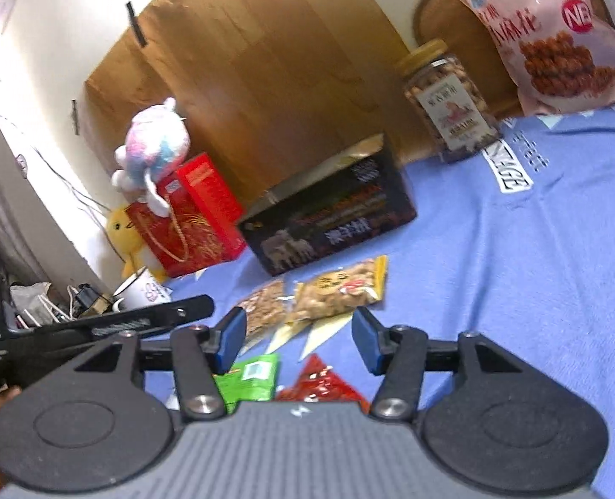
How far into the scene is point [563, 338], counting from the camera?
4.9 in
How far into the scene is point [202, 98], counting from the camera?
20.9 in
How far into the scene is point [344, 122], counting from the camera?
19.5 in
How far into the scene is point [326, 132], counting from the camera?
20.3 in
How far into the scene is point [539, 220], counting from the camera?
7.6 in
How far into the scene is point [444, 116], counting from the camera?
13.9 in
